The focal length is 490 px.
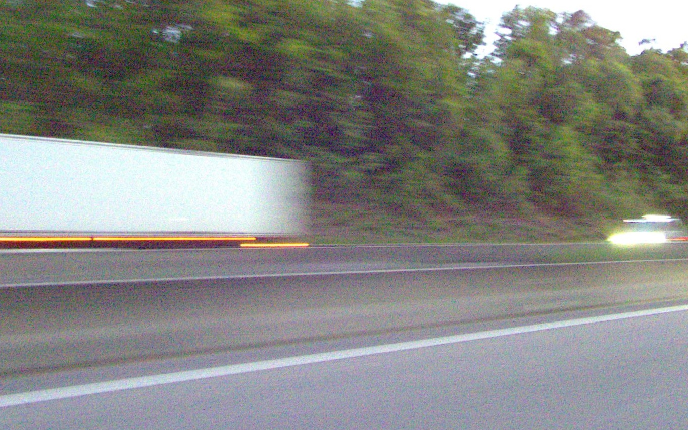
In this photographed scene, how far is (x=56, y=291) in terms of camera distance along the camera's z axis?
4.87 meters

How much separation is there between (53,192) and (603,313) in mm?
14731

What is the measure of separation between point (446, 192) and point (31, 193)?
36292mm

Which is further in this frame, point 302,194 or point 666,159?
point 666,159

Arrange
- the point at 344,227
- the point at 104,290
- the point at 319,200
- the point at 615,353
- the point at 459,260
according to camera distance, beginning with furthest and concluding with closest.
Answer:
the point at 344,227, the point at 319,200, the point at 459,260, the point at 615,353, the point at 104,290

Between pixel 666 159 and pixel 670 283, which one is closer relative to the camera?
pixel 670 283

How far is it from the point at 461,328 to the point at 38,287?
560 cm

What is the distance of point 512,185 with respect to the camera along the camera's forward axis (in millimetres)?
47329

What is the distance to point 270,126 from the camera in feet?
123

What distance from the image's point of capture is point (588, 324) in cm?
780

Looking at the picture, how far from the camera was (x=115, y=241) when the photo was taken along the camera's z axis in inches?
631

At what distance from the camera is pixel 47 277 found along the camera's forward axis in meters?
6.62

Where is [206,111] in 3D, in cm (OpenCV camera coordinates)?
(-1123, -811, 4025)

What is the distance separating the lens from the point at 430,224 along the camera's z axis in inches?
1610

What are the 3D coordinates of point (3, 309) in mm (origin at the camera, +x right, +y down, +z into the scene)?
(-3235, 859, 4628)

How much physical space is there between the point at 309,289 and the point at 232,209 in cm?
1187

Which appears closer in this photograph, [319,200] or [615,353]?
[615,353]

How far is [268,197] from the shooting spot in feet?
60.2

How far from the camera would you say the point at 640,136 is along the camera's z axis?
221 ft

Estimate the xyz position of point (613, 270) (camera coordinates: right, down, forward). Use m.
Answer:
(5.37, 1.06, 9.96)

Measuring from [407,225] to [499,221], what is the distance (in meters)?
11.5

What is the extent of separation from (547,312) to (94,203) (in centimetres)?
1326

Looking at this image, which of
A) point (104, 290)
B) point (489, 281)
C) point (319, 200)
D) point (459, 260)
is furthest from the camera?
point (319, 200)
